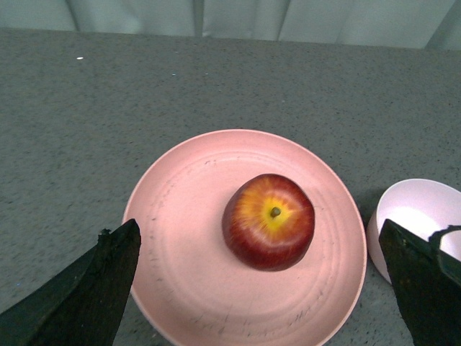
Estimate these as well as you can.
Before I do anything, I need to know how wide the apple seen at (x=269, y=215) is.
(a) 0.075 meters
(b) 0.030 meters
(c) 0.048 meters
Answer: (a)
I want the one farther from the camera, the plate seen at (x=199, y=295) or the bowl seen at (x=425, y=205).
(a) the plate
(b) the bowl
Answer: (b)
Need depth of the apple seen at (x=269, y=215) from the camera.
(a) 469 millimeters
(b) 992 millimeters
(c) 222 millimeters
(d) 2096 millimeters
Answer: (c)
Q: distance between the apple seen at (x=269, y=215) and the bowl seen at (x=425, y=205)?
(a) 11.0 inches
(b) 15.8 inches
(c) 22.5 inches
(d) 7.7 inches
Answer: (d)
